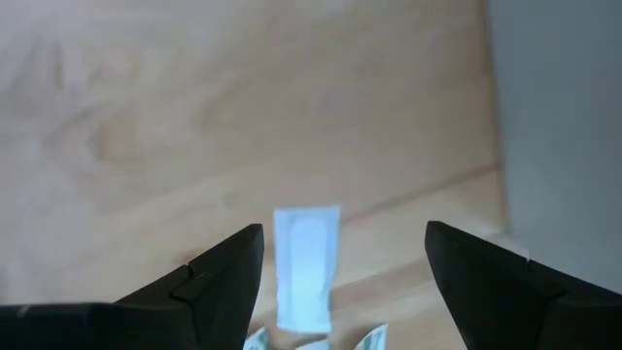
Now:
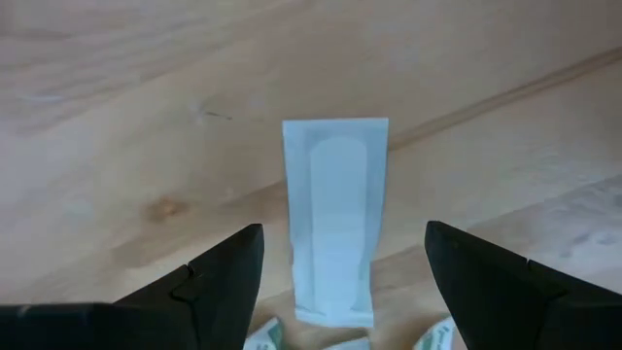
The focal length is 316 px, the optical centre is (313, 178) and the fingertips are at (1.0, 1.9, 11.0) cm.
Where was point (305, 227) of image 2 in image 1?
[286, 270]
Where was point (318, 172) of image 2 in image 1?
[295, 238]
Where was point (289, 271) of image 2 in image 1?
[274, 297]
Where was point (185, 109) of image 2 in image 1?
[211, 201]
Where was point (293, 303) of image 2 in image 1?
[275, 318]
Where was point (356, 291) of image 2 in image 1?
[319, 308]
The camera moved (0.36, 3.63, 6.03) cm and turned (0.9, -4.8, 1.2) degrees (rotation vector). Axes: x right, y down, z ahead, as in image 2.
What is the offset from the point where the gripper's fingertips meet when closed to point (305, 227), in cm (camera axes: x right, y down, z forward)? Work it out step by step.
Match in image 1: (286, 270)
Lens distortion: small
With the camera's turn undone = (286, 270) rotated by (-0.9, 4.8, -1.2) degrees = (314, 275)
Parallax in y = 275 - 227 = 48 px
Pixels from centre = 275 - 178 = 97 px
Depth = (focal length · move down - pixels from centre · move ahead) / parallax = (316 · 3.63 - 97 · 6.03) / 48 = (1147.08 - 584.91) / 48 = 562.17 / 48 = 11.7 cm
Right of the camera = (x - centre x) · depth / focal length = (305 - 313) · 11.7 / 316 = -0.3 cm
Down from the camera = (y - centre y) · depth / focal length = (227 - 178) · 11.7 / 316 = 1.8 cm
From the fingertips = (right, down, depth) - fingertips = (-0.3, 1.8, 11.7) - (1.0, 1.9, 11.0) = (-1.3, -0.1, 0.7) cm
Would the fingertips close on that exact spot? maybe
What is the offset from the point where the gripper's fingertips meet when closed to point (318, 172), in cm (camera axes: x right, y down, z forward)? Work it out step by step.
Match in image 1: (295, 238)
Lens distortion: small
With the camera's turn undone = (295, 238) rotated by (-0.9, 4.8, -1.2) degrees = (323, 243)
Parallax in y = 243 - 172 = 71 px
Pixels from centre = 243 - 178 = 65 px
Depth = (focal length · move down - pixels from centre · move ahead) / parallax = (316 · 3.63 - 65 · 6.03) / 71 = (1147.08 - 391.95) / 71 = 755.13 / 71 = 10.6 cm
Right of the camera = (x - centre x) · depth / focal length = (318 - 313) · 10.6 / 316 = 0.2 cm
Down from the camera = (y - centre y) · depth / focal length = (172 - 178) · 10.6 / 316 = -0.2 cm
From the fingertips = (right, down, depth) - fingertips = (0.2, -0.2, 10.6) - (1.0, 1.9, 11.0) = (-0.8, -2.1, -0.4) cm
Would the fingertips close on that exact spot? no
